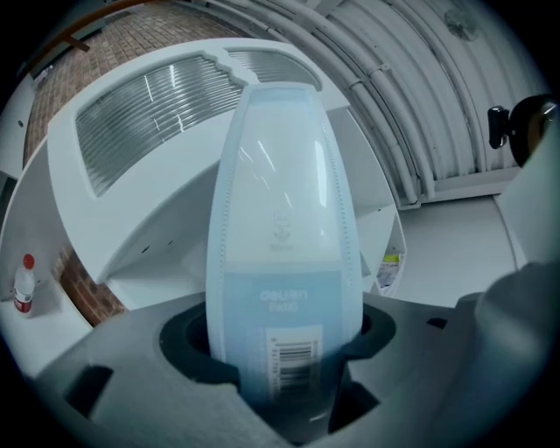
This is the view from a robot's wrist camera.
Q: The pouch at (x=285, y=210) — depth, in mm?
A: 72 mm
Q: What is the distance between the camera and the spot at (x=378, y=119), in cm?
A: 60.6 cm
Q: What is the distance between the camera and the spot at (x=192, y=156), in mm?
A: 110 mm
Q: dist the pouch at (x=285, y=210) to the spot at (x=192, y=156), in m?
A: 0.115 m
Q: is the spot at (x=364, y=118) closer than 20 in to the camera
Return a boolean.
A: false
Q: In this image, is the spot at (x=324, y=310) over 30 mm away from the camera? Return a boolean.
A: true
